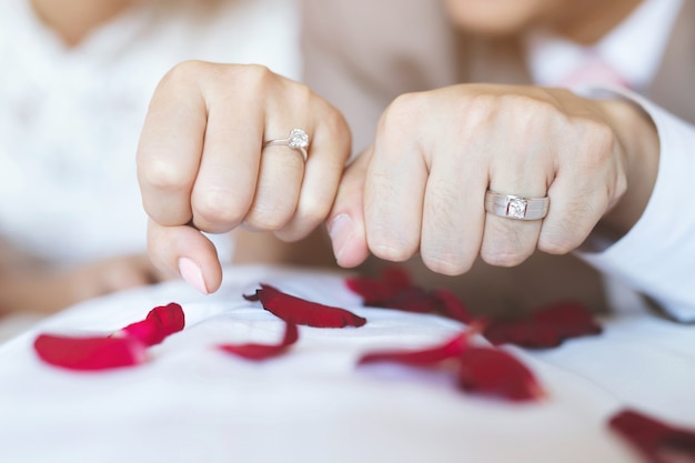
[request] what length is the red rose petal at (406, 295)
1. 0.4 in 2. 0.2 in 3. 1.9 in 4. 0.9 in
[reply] 3
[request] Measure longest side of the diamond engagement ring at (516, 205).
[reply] 0.8 in.
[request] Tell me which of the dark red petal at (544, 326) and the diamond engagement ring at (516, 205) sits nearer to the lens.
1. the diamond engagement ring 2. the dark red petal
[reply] 1
